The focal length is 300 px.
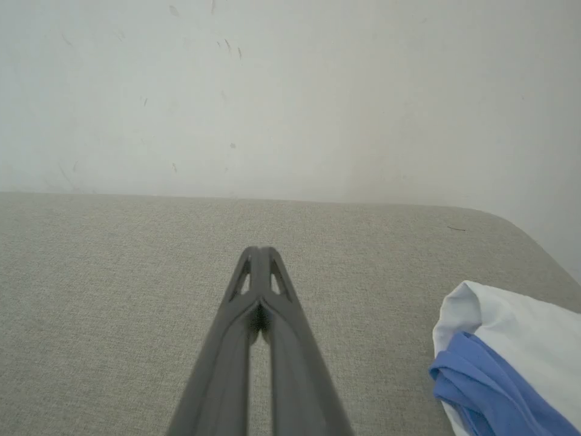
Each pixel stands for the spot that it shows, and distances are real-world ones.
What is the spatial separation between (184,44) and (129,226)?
308 mm

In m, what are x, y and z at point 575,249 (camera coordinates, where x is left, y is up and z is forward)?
(-0.573, -0.064, 0.633)

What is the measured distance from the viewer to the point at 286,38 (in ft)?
1.479

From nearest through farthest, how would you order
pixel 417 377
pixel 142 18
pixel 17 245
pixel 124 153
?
1. pixel 417 377
2. pixel 17 245
3. pixel 142 18
4. pixel 124 153

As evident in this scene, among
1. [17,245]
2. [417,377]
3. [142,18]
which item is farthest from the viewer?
[142,18]

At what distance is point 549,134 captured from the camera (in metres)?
0.514

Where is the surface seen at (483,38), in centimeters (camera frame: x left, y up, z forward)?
(-27.6, 25.7, 44.1)

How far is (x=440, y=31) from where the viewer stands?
17.27 inches

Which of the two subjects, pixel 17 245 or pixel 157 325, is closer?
pixel 157 325

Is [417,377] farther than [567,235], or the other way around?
[567,235]

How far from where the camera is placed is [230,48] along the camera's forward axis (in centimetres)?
46.1

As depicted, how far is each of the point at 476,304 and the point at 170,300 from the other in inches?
9.75

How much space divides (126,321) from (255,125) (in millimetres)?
393

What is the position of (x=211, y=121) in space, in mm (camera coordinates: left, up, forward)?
(144, 175, 530)

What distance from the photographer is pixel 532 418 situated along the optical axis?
16.1 cm

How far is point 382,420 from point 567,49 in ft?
1.843

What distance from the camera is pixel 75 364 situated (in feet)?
0.683

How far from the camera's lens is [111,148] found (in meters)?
0.571

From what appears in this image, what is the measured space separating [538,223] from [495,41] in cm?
35.9

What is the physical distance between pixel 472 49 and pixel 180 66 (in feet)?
1.474

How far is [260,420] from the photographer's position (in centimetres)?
18.9

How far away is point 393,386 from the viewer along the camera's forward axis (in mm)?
214

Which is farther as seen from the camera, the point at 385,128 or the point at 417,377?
the point at 385,128
